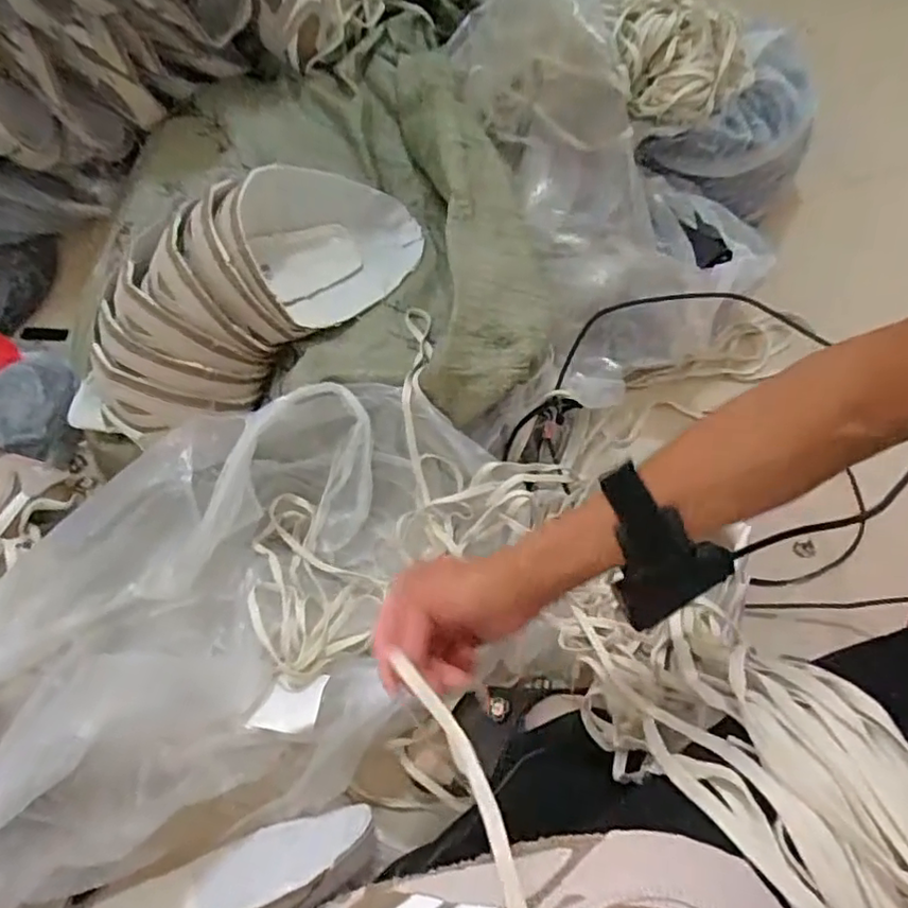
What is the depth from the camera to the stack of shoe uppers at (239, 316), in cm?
65.6
